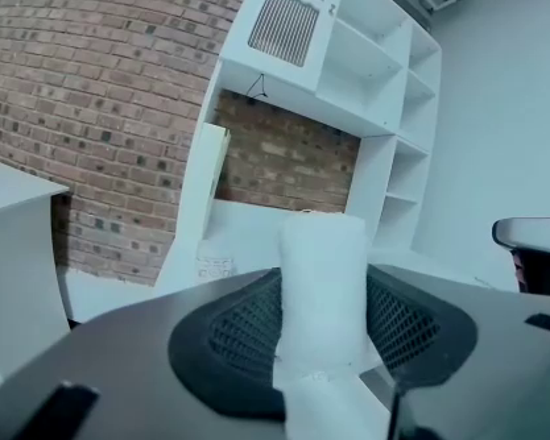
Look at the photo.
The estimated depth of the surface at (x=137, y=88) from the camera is 61.2 cm.
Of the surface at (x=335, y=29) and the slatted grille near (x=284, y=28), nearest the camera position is the slatted grille near (x=284, y=28).
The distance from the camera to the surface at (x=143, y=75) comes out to 59.8 cm.
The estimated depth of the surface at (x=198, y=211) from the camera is 52.0 cm.
